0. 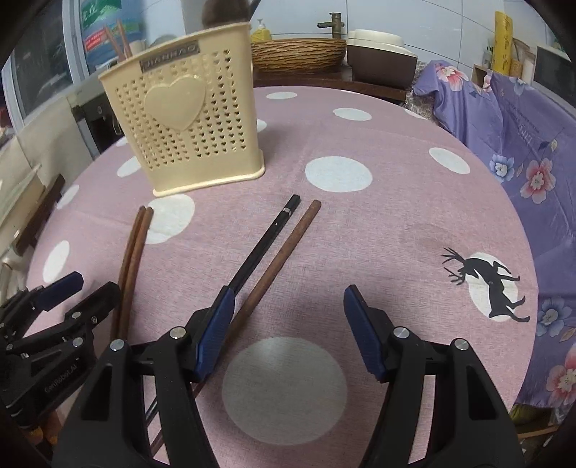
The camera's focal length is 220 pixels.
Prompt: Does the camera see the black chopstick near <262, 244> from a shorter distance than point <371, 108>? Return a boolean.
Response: true

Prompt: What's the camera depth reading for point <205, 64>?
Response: That's 12.6 cm.

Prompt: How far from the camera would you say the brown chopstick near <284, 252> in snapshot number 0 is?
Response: Looks like 16.0 cm.

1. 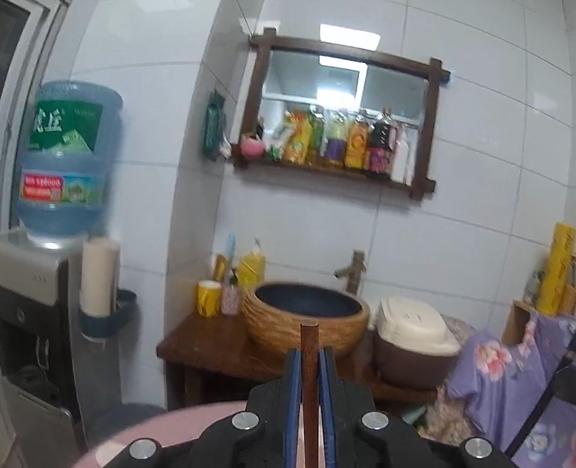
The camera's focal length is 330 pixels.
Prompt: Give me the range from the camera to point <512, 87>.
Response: That's 108.9 cm.

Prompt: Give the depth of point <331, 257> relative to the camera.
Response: About 122.5 cm.

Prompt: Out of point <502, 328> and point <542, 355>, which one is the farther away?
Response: Point <502, 328> is further.

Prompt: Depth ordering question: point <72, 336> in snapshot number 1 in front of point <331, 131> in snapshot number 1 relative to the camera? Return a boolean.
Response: true

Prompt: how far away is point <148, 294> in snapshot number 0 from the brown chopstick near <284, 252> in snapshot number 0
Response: 11.2 cm or so.

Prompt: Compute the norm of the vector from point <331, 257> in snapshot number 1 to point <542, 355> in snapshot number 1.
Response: 88.6 cm

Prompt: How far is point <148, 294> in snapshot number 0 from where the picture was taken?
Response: Around 14.2 cm.

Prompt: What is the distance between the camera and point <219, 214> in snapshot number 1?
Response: 124.7 cm or so.

